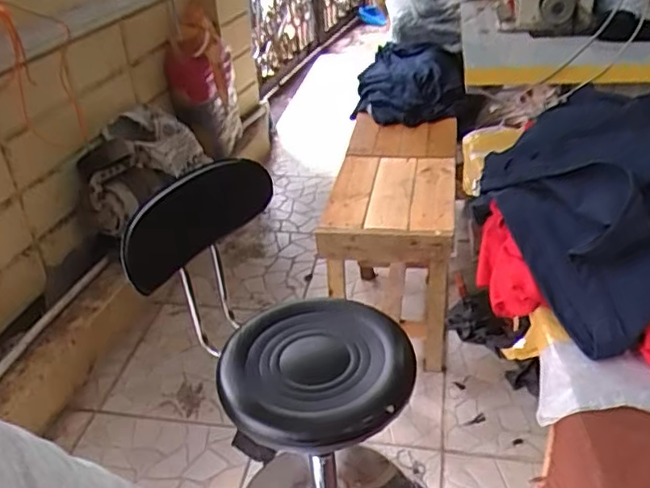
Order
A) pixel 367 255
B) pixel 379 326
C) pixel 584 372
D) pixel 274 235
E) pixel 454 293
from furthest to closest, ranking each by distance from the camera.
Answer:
pixel 274 235 > pixel 454 293 > pixel 367 255 > pixel 379 326 > pixel 584 372

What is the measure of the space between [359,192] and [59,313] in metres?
0.88

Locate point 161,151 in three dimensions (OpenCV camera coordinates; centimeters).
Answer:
(-49.7, -28.2, 186.0)

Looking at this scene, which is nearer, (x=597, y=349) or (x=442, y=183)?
(x=597, y=349)

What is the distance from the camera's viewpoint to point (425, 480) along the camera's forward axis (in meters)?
1.32

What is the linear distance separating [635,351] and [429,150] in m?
1.23

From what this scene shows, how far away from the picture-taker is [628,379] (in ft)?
2.11

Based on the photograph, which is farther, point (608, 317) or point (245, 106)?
point (245, 106)

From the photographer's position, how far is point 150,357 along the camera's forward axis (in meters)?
1.65

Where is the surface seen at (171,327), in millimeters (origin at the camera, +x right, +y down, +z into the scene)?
(-446, 243, 1772)

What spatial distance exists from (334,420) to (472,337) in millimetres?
819

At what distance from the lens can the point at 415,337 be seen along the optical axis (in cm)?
155.4

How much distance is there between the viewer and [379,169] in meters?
1.63

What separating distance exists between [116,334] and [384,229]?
2.767 ft

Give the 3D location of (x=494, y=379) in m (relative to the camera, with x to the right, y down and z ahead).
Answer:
(0.424, 0.338, 1.523)

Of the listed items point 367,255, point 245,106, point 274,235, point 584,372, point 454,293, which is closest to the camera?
point 584,372

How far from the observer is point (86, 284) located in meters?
1.72

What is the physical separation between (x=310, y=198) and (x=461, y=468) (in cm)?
124.5

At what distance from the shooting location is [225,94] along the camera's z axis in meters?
2.22

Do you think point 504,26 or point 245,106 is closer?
point 504,26

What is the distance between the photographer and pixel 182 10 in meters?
2.18

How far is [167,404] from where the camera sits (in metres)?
1.51

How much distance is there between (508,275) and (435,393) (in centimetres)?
80.2
